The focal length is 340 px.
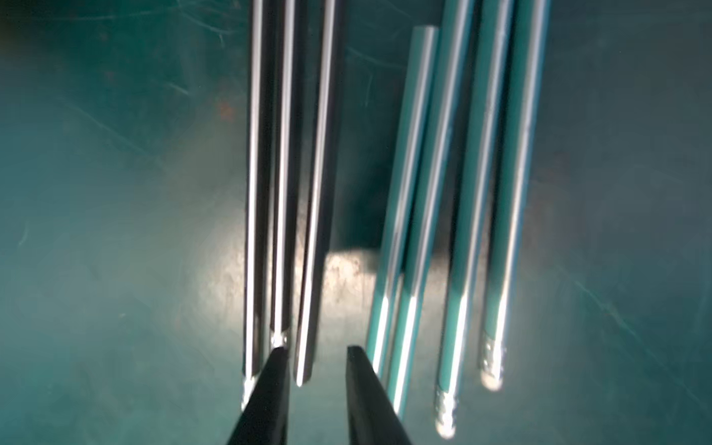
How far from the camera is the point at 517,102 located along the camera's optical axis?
9.8cm

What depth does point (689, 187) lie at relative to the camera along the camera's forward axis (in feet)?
0.350

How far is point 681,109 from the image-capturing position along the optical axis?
10.0cm

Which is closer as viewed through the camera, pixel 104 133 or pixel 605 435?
pixel 104 133

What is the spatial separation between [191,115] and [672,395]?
0.586 feet

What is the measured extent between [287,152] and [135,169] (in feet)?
0.196

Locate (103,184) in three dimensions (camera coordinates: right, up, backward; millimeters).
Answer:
(-96, 13, -116)

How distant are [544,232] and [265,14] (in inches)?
4.08

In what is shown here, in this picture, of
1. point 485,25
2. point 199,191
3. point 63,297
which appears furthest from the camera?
point 63,297

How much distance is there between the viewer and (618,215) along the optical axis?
11.0 centimetres

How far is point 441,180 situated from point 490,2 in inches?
1.82

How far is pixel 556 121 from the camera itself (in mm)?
102

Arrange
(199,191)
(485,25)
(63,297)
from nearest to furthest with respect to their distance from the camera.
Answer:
(485,25)
(199,191)
(63,297)

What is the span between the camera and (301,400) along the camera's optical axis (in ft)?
0.475

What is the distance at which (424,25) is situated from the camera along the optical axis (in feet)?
0.311

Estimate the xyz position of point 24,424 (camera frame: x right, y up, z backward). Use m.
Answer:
(-0.174, -0.099, -0.166)

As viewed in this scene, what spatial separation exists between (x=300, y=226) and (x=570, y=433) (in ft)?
0.385

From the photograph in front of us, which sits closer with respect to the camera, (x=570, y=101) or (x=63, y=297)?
(x=570, y=101)

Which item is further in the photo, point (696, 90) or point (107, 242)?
point (107, 242)

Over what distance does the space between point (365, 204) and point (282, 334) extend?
5.6 cm

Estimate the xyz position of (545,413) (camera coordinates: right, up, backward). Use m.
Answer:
(0.065, -0.062, -0.137)

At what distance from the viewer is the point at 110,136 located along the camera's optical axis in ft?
0.360

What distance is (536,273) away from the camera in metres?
0.118
